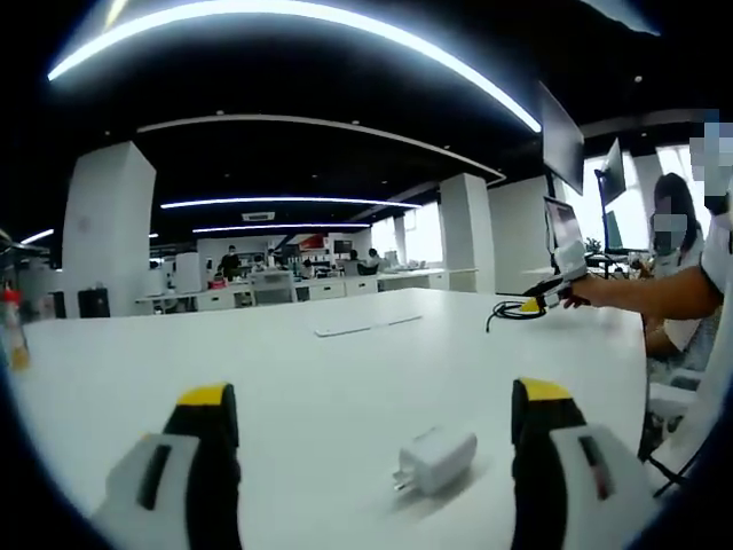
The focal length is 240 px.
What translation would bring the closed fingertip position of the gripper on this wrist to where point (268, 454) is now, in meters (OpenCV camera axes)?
(-0.089, 0.109, 0.031)

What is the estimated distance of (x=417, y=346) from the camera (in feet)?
1.42

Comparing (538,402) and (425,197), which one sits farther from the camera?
(425,197)

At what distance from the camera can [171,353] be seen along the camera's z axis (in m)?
0.36

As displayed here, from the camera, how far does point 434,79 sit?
1935 millimetres

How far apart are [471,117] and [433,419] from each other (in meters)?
3.60

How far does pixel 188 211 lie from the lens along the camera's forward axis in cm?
436.4

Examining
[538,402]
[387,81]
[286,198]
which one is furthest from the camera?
[286,198]

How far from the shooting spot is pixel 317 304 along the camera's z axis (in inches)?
39.89

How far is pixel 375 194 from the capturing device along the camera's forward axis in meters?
5.53

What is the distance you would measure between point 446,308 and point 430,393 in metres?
0.52

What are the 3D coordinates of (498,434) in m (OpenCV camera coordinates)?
(0.116, 0.146, 0.160)

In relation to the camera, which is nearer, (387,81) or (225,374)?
(225,374)

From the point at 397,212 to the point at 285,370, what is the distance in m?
6.19

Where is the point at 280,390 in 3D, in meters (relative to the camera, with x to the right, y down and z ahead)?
(-0.123, 0.156, 0.283)

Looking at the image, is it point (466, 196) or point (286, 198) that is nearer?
point (466, 196)

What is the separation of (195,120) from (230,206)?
331.3 cm

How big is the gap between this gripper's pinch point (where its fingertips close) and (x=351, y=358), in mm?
291

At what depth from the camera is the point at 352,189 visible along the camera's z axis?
511.3cm

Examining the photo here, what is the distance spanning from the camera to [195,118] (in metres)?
1.73

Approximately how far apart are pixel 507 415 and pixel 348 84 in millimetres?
2848

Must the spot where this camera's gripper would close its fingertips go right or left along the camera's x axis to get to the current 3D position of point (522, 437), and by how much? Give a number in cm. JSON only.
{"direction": "right", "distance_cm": 5.6}

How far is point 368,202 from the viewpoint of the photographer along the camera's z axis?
557.9 cm

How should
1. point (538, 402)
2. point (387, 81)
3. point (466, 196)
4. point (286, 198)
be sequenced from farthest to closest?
point (286, 198)
point (466, 196)
point (387, 81)
point (538, 402)

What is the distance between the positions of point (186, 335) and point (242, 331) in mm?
178

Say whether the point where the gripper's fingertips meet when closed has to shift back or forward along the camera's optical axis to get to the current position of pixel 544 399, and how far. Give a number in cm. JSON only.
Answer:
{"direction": "back", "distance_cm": 5.9}

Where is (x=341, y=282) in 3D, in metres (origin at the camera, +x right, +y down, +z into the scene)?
(-0.327, 0.090, 2.668)
